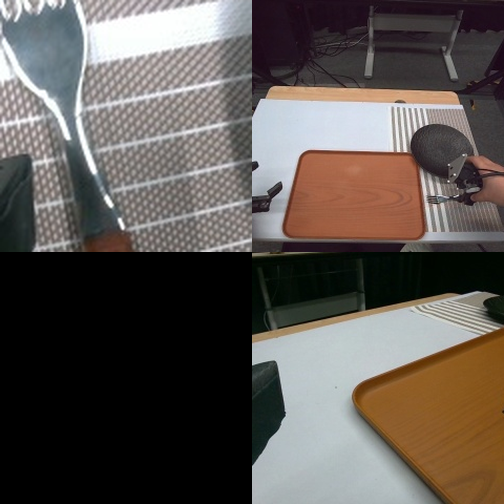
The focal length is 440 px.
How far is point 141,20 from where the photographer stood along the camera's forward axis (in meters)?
0.13

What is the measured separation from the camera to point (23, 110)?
0.12 meters

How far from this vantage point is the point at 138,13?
12.7cm

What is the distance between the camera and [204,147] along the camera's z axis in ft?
0.43

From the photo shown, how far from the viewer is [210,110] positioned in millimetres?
132

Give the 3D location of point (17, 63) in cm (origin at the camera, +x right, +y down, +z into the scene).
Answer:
(-3.1, -1.8, 12.3)

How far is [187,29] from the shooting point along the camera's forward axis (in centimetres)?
12.9

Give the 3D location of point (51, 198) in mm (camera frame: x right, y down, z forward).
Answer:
(-22, 22, 128)

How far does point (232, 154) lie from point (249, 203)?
0.02 metres

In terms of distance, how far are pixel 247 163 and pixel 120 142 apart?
0.04 meters

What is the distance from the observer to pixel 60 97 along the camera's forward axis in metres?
0.12

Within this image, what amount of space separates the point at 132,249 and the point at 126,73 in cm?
5.3

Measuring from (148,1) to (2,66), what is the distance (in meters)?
0.04

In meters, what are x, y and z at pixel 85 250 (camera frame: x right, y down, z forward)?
(-0.012, 0.037, 0.126)

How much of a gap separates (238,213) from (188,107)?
37 mm

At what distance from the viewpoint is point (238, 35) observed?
0.431 feet

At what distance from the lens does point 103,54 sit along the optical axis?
127mm
